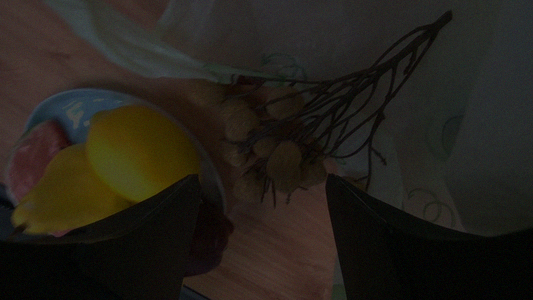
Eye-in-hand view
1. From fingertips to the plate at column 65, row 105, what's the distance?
about 199 millimeters
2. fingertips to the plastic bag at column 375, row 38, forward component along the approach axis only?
about 89 millimeters
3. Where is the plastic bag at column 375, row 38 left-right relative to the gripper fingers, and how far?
right by 75 millimeters
